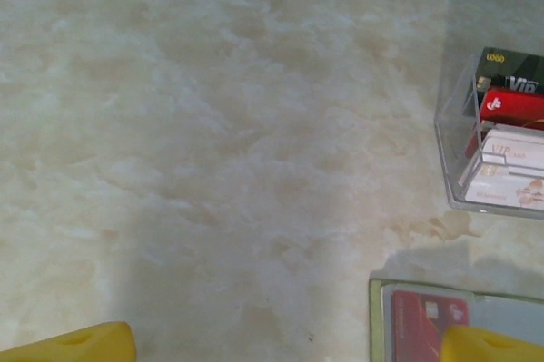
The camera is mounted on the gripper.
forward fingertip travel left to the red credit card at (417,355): 0.10 meters
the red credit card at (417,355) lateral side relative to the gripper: right
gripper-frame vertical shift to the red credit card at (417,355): 0.12 meters down
